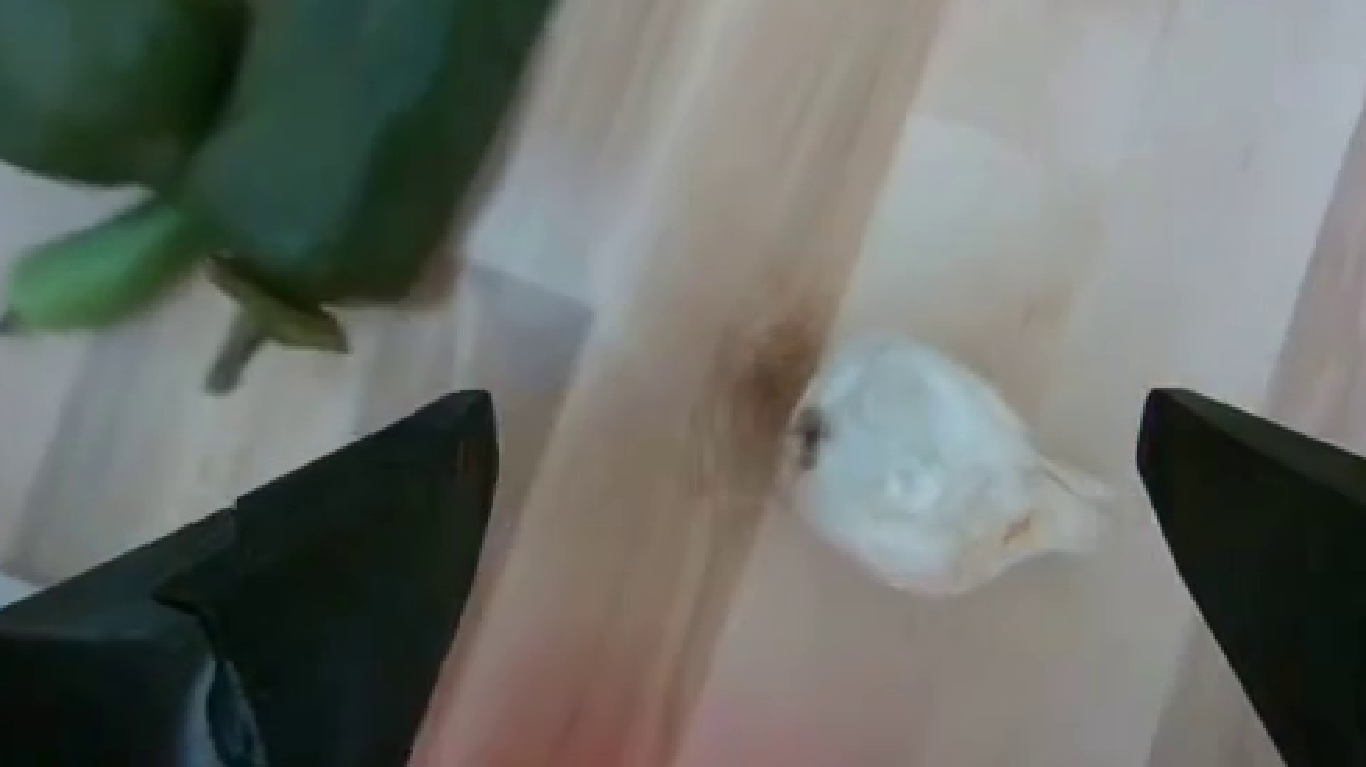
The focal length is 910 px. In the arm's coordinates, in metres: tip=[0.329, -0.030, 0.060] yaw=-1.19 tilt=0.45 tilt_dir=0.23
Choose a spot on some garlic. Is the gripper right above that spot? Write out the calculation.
Garlic: pixel (924, 483)
Where the gripper would land: (766, 412)
Error right in the image ≈ 0.020 m
Error up in the image ≈ -0.009 m
Image right, in the arm's axes = (cos(yaw), sin(yaw)) = (cos(-1.19), sin(-1.19)) = (0.372, -0.928)
Image up, in the arm's axes = (-sin(yaw), cos(yaw)) = (0.928, 0.372)
Move = error right · image right + error up · image up = 0.020 · (0.372, -0.928) + (-0.009) · (0.928, 0.372) = (-0.001, -0.022) m
Goal = tip + move = (0.329, -0.030) + (-0.001, -0.022) = (0.328, -0.052) m
Distance to move = √((-0.001)² + (-0.022)²) = 0.022 m
Lined up (within 0.02 m)? 0.022 ≥ 0.02, so no
